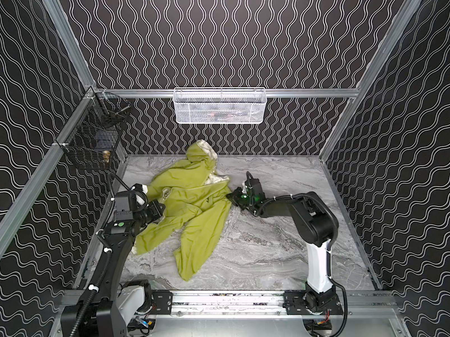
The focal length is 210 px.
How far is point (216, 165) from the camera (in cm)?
114.2
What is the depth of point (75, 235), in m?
0.843
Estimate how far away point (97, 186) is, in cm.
100.1
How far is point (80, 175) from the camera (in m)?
0.868
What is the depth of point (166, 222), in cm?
92.3
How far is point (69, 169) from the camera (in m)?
0.797
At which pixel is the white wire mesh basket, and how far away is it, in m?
(245, 108), 0.960 m
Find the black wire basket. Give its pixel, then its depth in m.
(91, 138), 0.949 m
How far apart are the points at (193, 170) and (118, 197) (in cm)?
48.8
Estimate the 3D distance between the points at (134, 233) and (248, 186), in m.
0.451
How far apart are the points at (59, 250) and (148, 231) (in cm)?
31.7
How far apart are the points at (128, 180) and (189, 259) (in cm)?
55.8
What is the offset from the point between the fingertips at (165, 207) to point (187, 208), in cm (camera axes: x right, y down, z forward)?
7.3, 1.9, 11.2
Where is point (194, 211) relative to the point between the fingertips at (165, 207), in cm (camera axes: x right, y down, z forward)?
10.6, 3.4, 11.0
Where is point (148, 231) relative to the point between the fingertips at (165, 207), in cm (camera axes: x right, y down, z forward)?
-9.0, 11.5, 8.1
